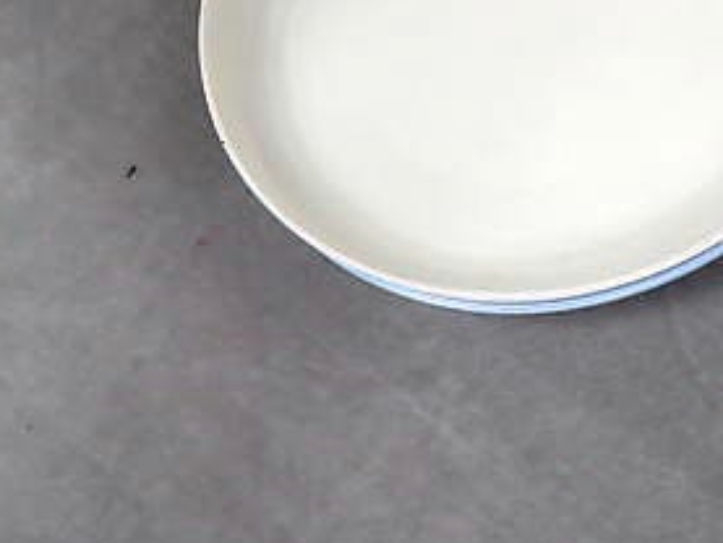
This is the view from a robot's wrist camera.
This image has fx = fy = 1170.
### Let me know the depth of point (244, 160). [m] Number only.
0.38

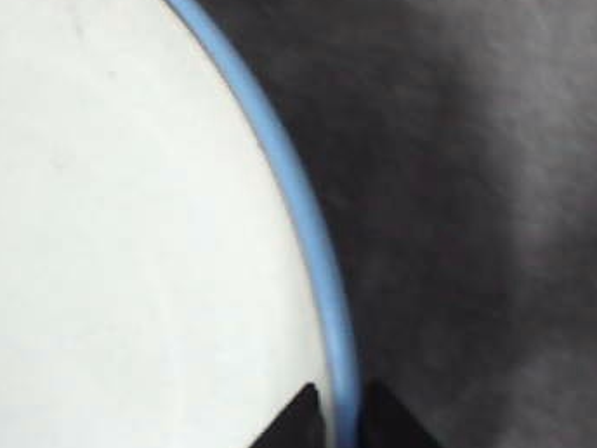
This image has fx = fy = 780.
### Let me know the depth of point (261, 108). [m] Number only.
0.12

